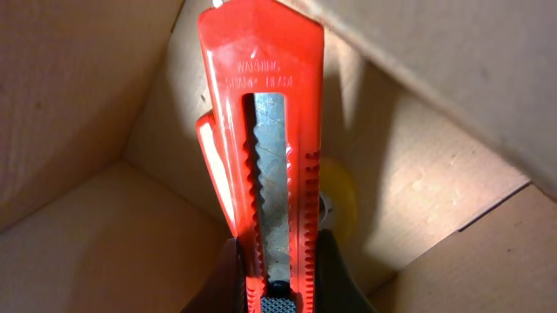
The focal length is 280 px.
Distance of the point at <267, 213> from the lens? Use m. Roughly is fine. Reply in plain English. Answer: The camera sees the point at <267, 213> at a depth of 0.07 meters.
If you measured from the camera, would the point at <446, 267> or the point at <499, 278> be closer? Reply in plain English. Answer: Out of the point at <446, 267> and the point at <499, 278>, closest to the camera is the point at <499, 278>.
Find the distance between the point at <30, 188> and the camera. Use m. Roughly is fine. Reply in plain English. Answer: Along the camera's viewing axis, the point at <30, 188> is 0.11 meters out.
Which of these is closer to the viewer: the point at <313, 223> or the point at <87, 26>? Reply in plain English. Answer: Weighing the point at <313, 223> against the point at <87, 26> for camera distance, the nearer is the point at <313, 223>.
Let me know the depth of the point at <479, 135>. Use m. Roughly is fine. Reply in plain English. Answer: Seen from the camera, the point at <479, 135> lies at a depth of 0.13 meters.
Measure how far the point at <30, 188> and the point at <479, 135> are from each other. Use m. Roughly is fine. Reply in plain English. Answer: The straight-line distance between the point at <30, 188> and the point at <479, 135> is 0.19 meters.
